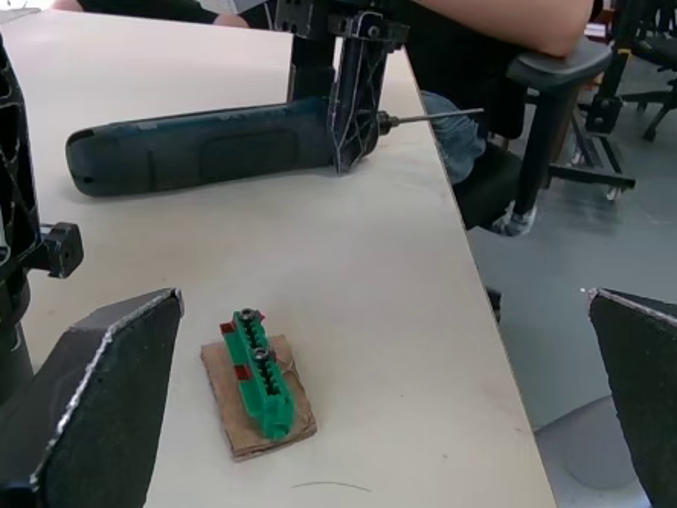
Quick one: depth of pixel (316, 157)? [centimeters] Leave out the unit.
35.1
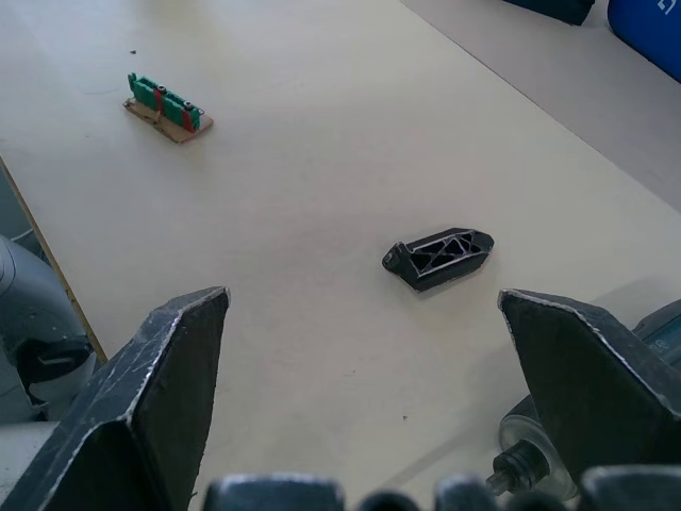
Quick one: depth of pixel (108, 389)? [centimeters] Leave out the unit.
6.1
